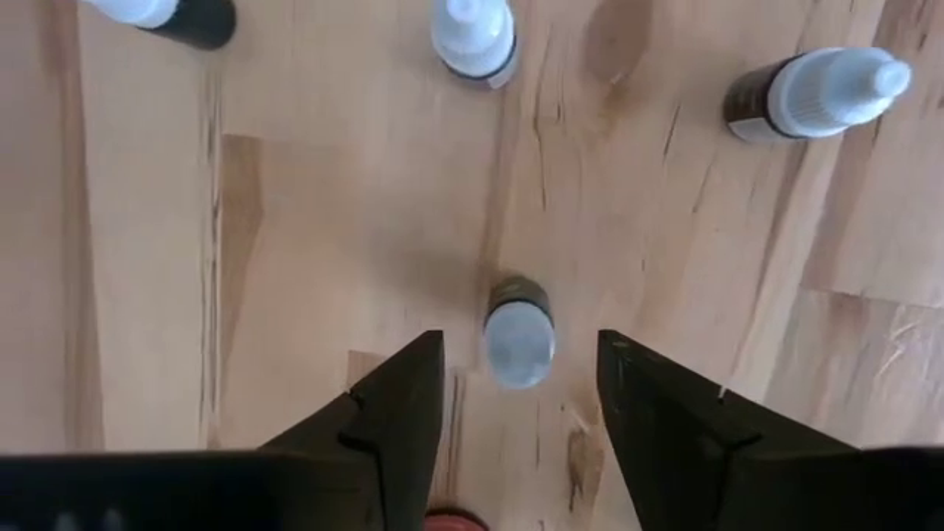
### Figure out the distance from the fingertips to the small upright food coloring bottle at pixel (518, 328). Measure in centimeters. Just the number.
0.7

